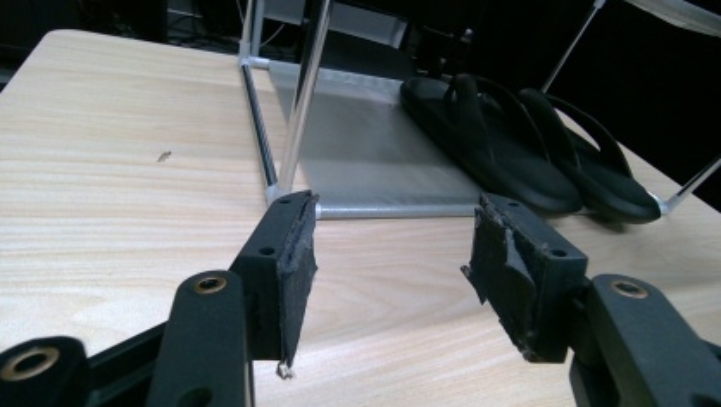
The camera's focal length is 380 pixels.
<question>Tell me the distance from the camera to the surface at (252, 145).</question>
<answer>I'd estimate 31.9 cm.</answer>
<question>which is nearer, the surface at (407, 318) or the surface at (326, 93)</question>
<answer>The surface at (407, 318) is closer to the camera.</answer>
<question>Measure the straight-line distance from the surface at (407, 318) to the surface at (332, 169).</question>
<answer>I get 14.2 cm.</answer>
